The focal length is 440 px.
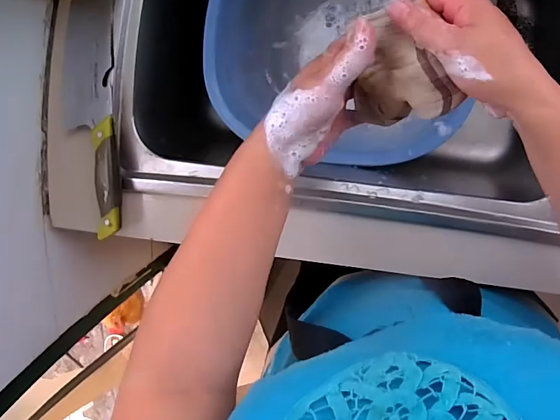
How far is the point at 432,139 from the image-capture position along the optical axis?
471mm

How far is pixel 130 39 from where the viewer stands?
434mm

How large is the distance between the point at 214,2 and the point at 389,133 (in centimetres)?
26.6

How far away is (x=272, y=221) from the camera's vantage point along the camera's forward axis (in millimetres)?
336

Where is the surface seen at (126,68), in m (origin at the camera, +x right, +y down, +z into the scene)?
(-0.172, -0.154, 0.441)

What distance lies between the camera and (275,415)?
0.733 feet

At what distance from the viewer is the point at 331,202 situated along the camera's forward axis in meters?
0.420

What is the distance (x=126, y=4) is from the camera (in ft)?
1.376

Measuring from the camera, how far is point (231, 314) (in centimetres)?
31.6

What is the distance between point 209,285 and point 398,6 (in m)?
0.232

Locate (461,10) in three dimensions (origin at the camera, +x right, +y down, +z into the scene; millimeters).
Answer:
(113, -138, 255)

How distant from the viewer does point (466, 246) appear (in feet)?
1.273

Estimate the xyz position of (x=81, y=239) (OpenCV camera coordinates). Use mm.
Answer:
(-289, 34, 587)

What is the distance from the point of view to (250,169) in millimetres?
320
